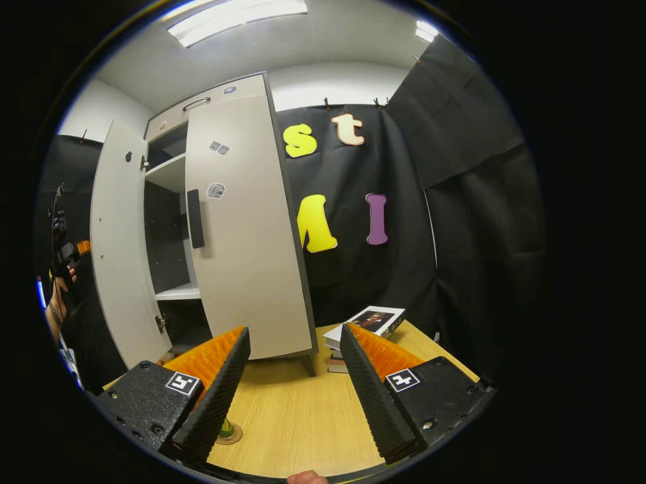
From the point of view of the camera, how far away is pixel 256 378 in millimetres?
424

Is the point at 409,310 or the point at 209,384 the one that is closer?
the point at 209,384

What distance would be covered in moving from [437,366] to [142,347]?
0.671 meters

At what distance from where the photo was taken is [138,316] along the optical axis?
1.106 ft

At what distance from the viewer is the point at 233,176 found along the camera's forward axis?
41.0 cm

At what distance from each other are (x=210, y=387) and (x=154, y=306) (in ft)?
1.943

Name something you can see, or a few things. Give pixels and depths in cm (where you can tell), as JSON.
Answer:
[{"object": "wooden table", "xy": [295, 417]}, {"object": "pale cabinet", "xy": [173, 168], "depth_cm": 45.9}, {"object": "round coaster", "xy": [236, 435]}, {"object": "dark handle", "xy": [195, 218], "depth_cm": 38.3}]

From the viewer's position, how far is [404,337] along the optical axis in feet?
1.835

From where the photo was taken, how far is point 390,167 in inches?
41.99

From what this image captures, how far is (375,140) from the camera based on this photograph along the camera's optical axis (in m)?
1.049

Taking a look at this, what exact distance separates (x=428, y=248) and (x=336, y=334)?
84.6 centimetres

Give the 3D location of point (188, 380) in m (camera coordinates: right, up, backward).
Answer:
(-0.056, -0.070, -0.052)

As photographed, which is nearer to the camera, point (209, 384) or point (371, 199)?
point (209, 384)

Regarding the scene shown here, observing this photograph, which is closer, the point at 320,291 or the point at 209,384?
the point at 209,384

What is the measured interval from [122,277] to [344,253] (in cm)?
94.9

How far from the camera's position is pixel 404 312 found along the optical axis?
0.563 metres

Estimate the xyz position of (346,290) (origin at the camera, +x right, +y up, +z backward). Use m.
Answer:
(0.126, -0.279, -1.032)

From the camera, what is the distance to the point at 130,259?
0.357 metres
